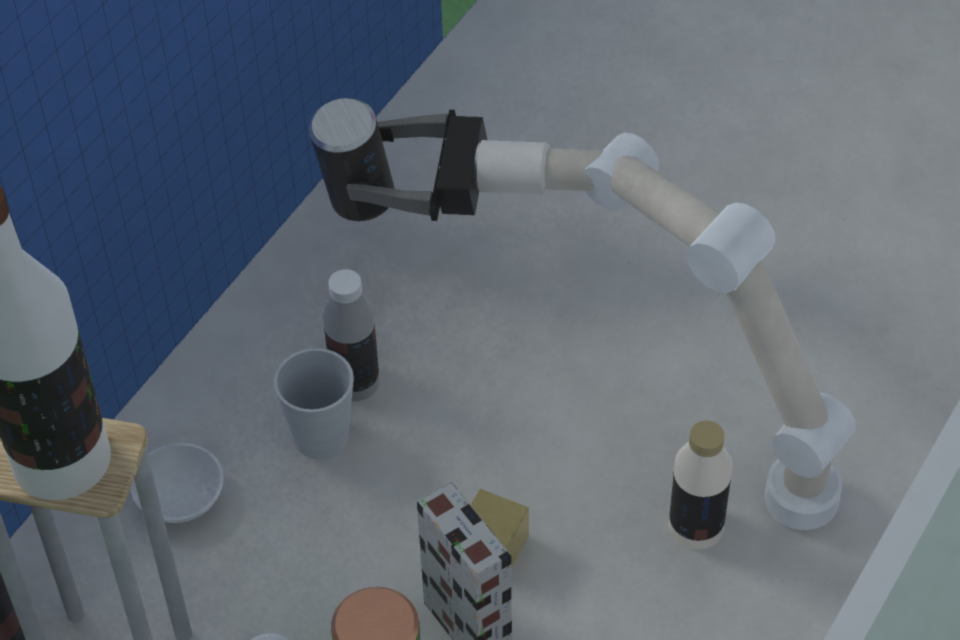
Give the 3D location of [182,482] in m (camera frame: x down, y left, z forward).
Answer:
(0.153, 0.280, 1.947)

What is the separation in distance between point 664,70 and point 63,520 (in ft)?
2.722

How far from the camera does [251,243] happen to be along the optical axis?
2.714m

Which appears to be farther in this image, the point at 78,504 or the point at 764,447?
the point at 764,447

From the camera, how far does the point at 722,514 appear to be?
6.129 ft

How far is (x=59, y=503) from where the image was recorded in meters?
1.564

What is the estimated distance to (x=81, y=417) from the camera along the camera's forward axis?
151.2 centimetres

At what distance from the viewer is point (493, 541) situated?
171.0cm

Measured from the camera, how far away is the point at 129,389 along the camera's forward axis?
2582 mm

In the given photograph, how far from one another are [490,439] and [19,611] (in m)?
0.488

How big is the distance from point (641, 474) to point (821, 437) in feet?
0.668

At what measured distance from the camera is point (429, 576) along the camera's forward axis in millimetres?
1809

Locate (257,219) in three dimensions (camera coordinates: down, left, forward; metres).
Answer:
(-0.131, 0.290, 2.701)

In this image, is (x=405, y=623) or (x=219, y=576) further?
(x=219, y=576)

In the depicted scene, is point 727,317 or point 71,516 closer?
point 71,516

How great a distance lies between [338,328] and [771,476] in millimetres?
423

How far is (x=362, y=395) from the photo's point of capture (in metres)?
2.003

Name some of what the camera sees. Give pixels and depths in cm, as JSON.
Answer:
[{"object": "bowl", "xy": [184, 480], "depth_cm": 194.8}, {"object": "can", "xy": [350, 155], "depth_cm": 198.1}]
